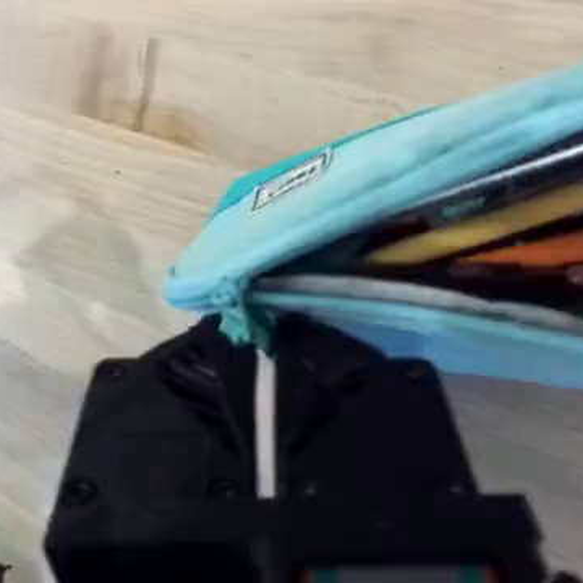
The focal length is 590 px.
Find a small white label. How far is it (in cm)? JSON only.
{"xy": [311, 169], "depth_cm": 22.1}
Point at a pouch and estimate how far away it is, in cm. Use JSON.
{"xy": [334, 191], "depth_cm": 19.6}
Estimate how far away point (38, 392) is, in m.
0.338
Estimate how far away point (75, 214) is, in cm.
31.7
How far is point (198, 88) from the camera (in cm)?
28.1
